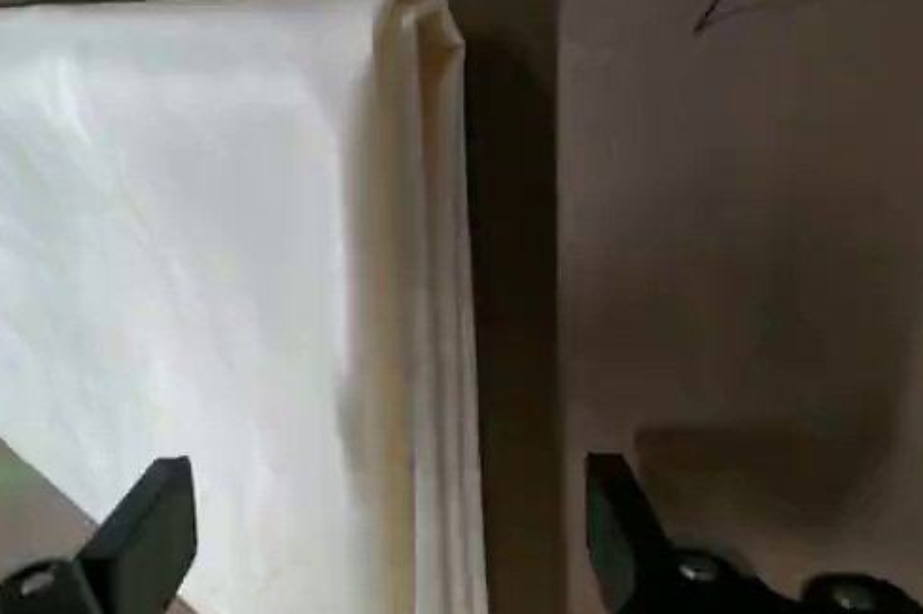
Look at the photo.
Looking at the gripper, is the fabric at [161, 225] off to its left or its right?
left

With 7.1 cm more along my pointing direction, would I still be short of the fabric? Yes or no?
no

My hand camera: how far up or down to the fabric from my aim (cm)? Just the number. Use signs: + is down.
-4.4

